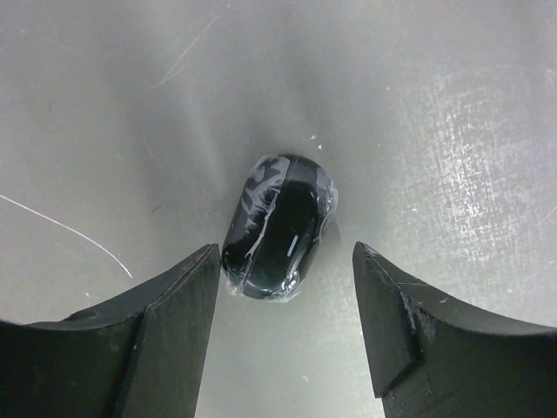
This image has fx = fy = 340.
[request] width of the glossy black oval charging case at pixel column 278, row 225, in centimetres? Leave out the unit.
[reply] 4.0
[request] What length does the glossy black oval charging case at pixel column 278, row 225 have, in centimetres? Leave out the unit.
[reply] 6.7
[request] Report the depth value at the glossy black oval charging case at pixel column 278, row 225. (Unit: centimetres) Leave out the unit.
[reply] 14.4
